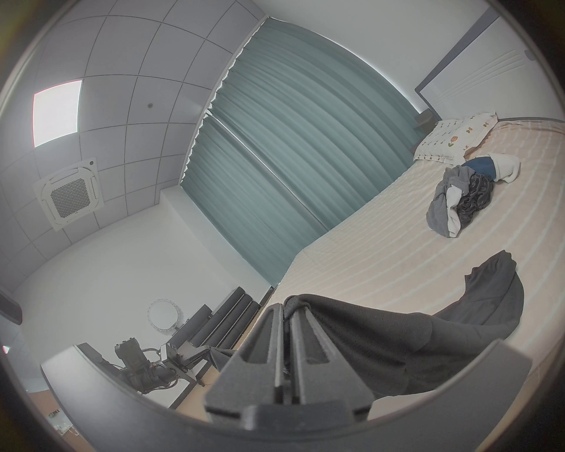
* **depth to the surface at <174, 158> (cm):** 220
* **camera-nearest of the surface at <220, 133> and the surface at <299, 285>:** surface at <299, 285>
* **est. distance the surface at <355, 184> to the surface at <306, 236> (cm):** 95
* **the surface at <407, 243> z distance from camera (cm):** 51
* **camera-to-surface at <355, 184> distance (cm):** 159
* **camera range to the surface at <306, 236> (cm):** 212
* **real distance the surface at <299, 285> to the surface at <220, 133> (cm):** 228
